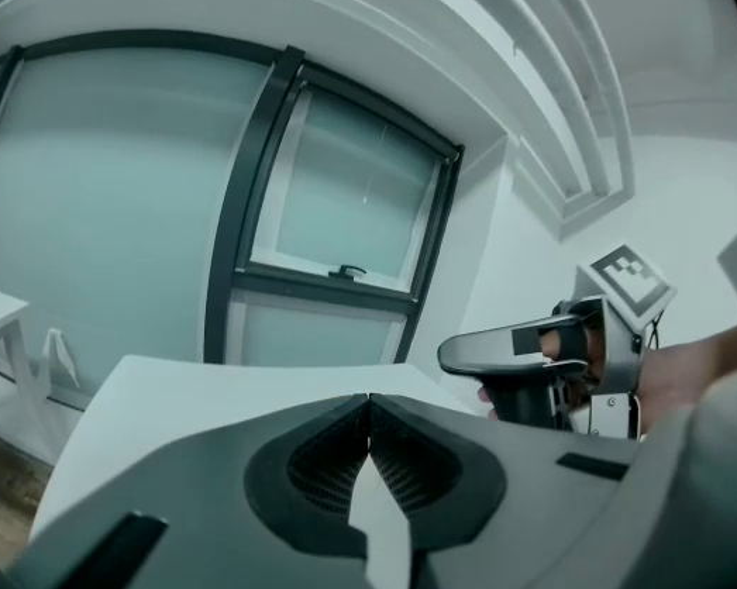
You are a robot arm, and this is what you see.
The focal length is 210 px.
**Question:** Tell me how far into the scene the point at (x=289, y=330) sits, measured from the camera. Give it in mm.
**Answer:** Roughly 886 millimetres

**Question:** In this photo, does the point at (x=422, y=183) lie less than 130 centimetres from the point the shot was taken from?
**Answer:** Yes

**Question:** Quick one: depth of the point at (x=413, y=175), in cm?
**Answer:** Roughly 93.2 centimetres

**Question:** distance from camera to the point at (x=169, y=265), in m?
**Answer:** Roughly 0.609 metres

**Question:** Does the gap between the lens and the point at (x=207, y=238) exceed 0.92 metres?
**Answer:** No

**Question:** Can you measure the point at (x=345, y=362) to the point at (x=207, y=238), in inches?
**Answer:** Roughly 32.8 inches

